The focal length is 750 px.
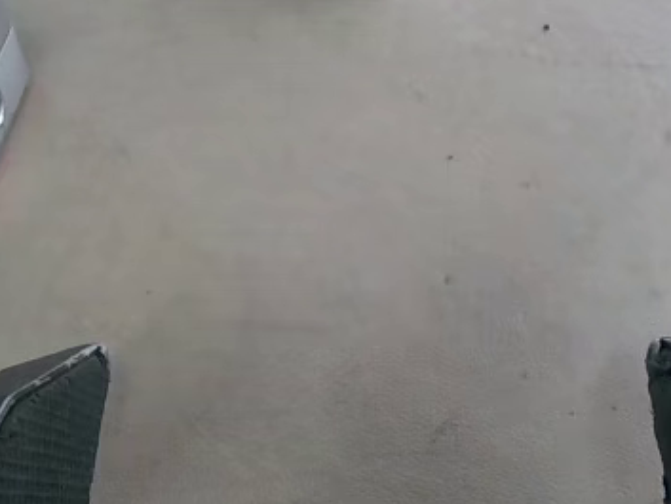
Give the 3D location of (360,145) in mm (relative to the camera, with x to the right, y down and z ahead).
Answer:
(5, -20, 144)

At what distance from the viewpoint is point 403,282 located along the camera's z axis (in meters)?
0.125

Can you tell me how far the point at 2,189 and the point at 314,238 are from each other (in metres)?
0.057

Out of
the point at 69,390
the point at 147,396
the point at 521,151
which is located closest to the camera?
the point at 69,390

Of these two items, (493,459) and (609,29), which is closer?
(493,459)

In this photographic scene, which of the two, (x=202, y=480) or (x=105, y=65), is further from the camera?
(x=105, y=65)

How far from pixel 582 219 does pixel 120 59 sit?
96mm

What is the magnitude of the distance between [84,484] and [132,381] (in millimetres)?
26

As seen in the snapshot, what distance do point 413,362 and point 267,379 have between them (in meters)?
0.023

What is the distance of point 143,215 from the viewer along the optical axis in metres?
0.131

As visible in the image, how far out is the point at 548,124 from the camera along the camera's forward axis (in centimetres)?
15.1

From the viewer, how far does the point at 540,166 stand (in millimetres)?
144

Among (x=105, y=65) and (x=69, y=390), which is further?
(x=105, y=65)

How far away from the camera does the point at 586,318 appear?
12.3cm

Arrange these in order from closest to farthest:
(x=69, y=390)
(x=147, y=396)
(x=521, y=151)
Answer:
(x=69, y=390)
(x=147, y=396)
(x=521, y=151)

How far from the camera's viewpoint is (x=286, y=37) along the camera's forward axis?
16.3 cm

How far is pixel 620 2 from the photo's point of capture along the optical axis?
0.177 m

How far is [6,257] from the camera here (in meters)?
0.124

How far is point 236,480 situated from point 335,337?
0.027m

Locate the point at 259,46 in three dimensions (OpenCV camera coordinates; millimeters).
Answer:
(-16, -43, 161)

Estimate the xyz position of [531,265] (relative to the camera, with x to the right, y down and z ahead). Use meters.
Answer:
(0.033, 0.002, 0.129)

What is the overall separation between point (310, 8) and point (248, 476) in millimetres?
108

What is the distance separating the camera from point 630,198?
0.140m
